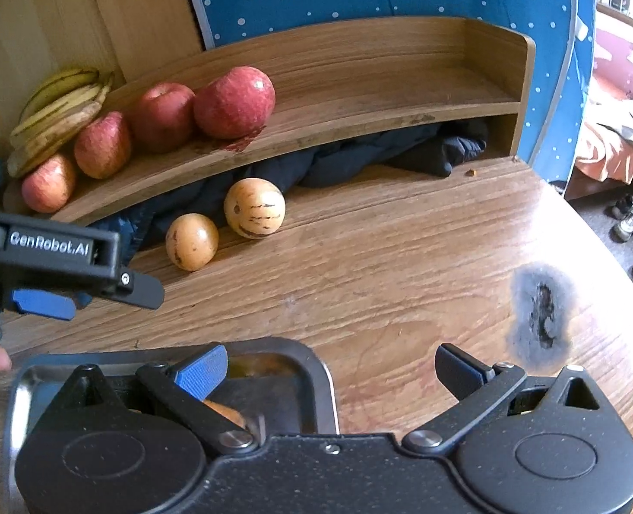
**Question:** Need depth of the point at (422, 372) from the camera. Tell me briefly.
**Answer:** About 175 mm.

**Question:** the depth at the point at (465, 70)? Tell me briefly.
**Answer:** The camera is 295 mm from the point at (465, 70).

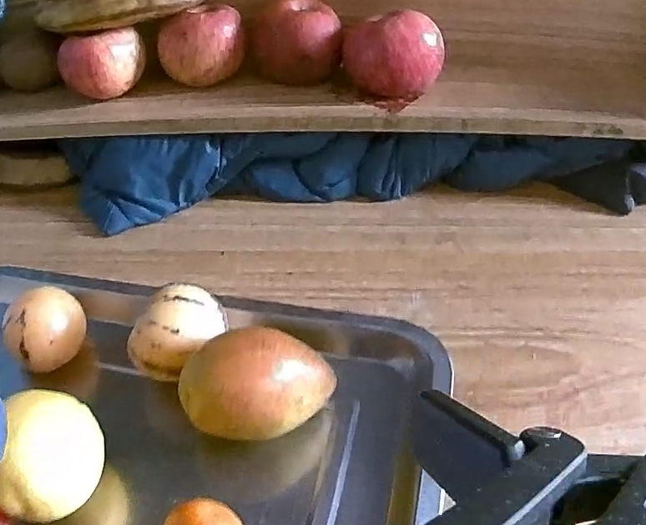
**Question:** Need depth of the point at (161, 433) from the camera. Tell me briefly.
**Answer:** About 283 mm.

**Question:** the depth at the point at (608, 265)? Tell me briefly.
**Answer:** The camera is 378 mm from the point at (608, 265).

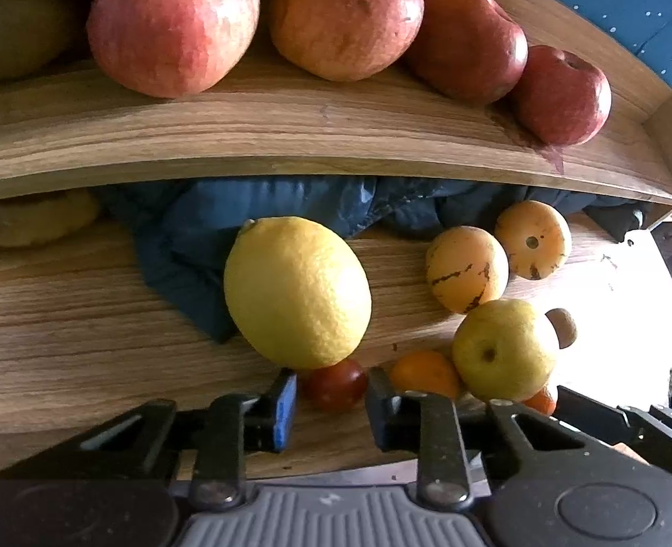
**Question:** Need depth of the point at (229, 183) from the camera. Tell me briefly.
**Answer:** About 144 mm.

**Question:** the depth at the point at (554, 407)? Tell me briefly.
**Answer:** The camera is 176 mm from the point at (554, 407).

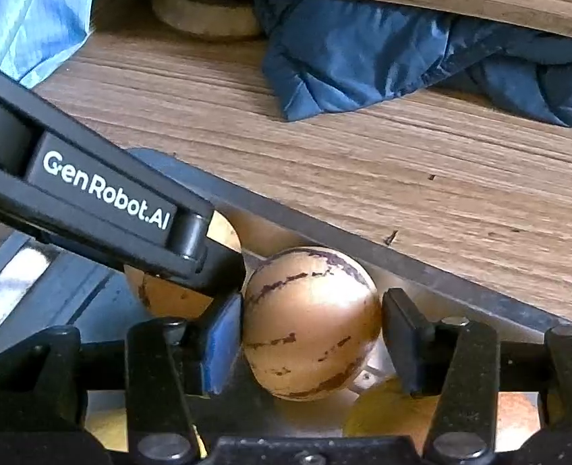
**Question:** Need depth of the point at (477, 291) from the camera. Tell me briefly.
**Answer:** About 179 mm.

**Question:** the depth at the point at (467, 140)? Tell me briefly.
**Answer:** The camera is 242 mm from the point at (467, 140).

